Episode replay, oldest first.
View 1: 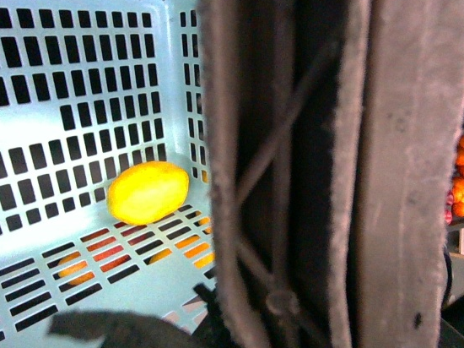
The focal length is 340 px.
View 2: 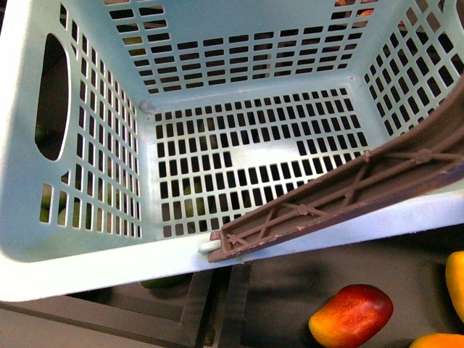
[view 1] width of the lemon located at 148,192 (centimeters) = 7.9
